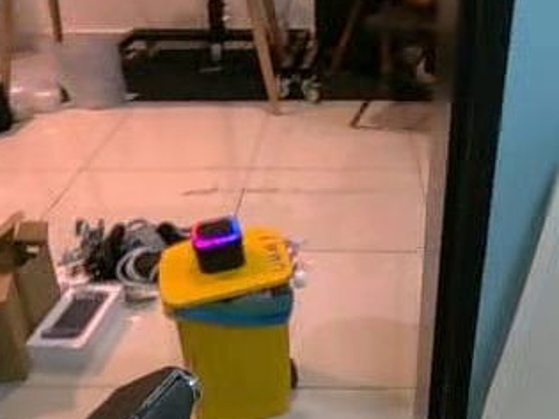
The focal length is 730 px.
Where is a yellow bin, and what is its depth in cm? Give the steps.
Position in the image: (231, 315)
Edge pixels: (179, 340), (288, 317)
Size in the image = √((288 − 179)² + (340 − 317)²) = 111 px
Real size ≈ 17.6 cm
Depth = focal length × real size / size in the image = 730 × 17.6 / 111 = 115.7 cm
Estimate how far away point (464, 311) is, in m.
0.670
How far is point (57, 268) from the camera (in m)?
1.646
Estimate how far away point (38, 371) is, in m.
1.378
